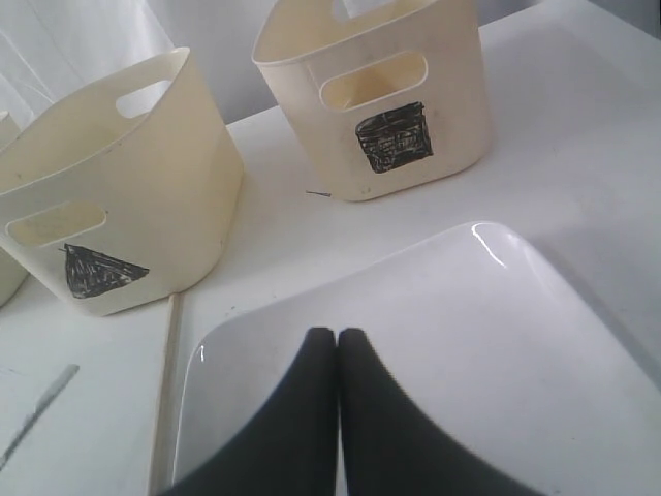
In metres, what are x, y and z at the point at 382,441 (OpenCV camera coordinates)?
(0.007, 0.029, 0.070)

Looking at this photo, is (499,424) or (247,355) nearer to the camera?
(499,424)

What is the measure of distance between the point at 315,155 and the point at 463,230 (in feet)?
0.457

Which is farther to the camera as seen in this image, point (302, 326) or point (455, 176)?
point (455, 176)

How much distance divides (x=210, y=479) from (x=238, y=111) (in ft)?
2.504

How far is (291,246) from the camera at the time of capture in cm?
45.1

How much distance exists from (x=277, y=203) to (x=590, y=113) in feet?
0.968

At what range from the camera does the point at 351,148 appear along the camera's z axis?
0.405 meters

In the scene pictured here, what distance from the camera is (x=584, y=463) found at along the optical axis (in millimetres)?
235

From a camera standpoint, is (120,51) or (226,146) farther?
(120,51)

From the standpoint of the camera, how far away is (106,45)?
0.722 meters

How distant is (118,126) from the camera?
60.9 centimetres

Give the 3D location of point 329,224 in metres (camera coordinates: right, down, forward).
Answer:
(0.002, -0.005, 0.454)

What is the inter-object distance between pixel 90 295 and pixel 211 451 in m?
0.215

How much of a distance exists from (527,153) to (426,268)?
14.8 centimetres

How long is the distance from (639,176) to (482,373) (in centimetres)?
18.9

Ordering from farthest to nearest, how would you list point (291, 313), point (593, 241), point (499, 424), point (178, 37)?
1. point (178, 37)
2. point (291, 313)
3. point (593, 241)
4. point (499, 424)

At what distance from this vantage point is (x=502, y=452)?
25.2cm

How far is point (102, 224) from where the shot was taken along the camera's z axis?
1.330 feet

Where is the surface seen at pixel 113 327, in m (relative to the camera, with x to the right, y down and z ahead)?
(-0.198, 0.089, 0.473)

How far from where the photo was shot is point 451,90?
370 millimetres

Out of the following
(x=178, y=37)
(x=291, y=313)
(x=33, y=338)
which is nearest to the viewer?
(x=291, y=313)

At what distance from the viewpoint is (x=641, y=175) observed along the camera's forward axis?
14.09 inches
